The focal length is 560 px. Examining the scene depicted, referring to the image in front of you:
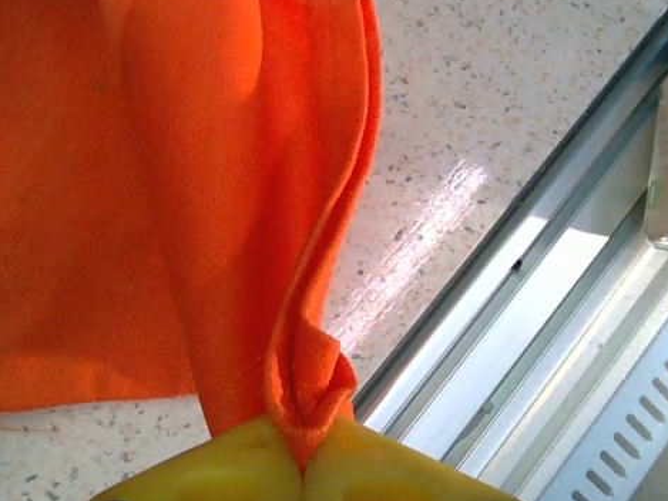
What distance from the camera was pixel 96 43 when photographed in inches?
7.71

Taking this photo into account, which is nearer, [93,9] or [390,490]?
[390,490]

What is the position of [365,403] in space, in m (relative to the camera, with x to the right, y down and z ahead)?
(0.013, 0.065, 0.237)

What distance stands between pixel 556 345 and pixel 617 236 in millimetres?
60

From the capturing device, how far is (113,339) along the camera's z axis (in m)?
0.201

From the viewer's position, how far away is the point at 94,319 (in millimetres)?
199

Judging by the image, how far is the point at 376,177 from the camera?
23.7 centimetres

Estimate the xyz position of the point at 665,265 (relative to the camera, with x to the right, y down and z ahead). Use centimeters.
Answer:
(16.0, 0.7, 27.8)

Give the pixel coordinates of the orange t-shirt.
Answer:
(197,160)

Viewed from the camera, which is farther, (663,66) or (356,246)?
(663,66)

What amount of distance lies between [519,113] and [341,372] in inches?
7.83

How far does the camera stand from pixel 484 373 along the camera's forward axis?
253 mm

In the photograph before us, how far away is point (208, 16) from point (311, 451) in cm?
14.3

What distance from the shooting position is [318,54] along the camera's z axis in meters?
0.199

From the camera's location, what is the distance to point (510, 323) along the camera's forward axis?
25.6 centimetres

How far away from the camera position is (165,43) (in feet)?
0.542

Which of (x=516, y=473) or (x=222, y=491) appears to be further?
(x=516, y=473)
